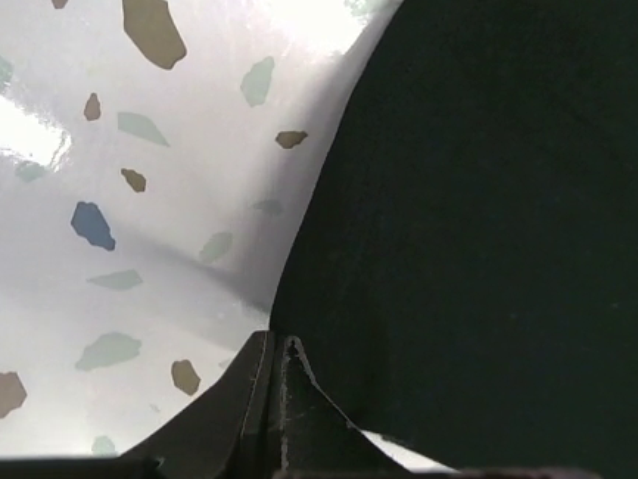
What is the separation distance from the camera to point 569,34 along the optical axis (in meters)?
0.171

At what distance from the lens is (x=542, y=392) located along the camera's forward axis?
0.215 meters

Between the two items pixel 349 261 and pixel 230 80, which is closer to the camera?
pixel 230 80

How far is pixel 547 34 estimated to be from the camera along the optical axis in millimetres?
170

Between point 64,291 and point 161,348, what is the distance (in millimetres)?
34

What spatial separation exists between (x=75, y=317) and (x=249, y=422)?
0.101m

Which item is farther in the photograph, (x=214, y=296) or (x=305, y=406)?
(x=214, y=296)

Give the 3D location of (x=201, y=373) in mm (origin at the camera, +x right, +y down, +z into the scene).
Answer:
(-38, 43, 185)

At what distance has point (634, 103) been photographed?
0.184 meters

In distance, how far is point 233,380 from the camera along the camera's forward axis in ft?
0.347

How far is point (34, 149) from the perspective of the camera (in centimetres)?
14.8

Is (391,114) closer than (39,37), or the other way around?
(39,37)

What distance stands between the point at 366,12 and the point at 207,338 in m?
0.107

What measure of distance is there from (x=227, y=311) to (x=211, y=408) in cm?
8.7

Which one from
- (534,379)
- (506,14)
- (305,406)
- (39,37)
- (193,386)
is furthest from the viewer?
(534,379)

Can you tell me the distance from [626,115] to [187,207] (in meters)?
0.141

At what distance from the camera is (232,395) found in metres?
0.098

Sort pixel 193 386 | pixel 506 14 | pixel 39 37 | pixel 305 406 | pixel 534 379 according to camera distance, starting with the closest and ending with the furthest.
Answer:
pixel 305 406, pixel 39 37, pixel 506 14, pixel 193 386, pixel 534 379

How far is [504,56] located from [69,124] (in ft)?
0.403

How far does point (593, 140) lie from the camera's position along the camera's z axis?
18.5 centimetres

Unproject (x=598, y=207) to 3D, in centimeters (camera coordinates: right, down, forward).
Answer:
(9.4, -1.1, 19.4)

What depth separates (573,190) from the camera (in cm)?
19.0

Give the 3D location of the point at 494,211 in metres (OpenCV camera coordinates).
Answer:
(0.056, -0.009, 0.186)
